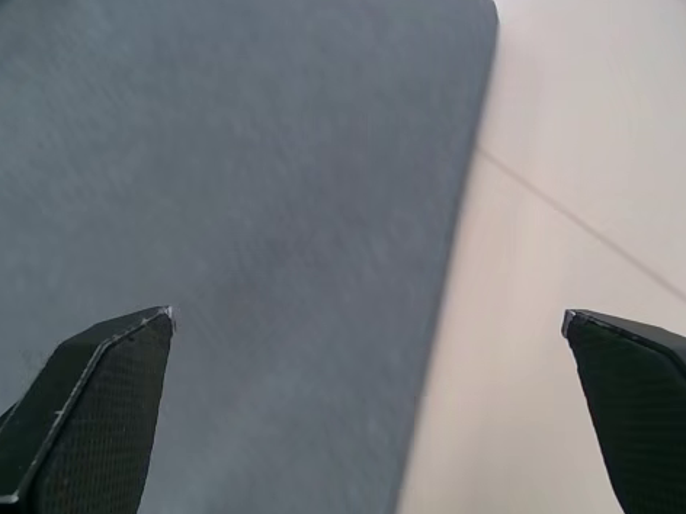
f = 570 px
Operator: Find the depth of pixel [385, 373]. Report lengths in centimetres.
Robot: Roughly 21.6 cm.
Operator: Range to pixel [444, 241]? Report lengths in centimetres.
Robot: Pixel [444, 241] sits about 26.2 cm away.
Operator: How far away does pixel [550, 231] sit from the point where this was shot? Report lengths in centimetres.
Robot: Close to 28.6 cm.
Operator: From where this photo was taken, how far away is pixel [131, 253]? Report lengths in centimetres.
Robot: Approximately 21.8 cm.
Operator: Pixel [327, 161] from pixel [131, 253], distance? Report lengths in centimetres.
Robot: That's roughly 10.1 cm.
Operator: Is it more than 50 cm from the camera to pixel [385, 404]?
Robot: no
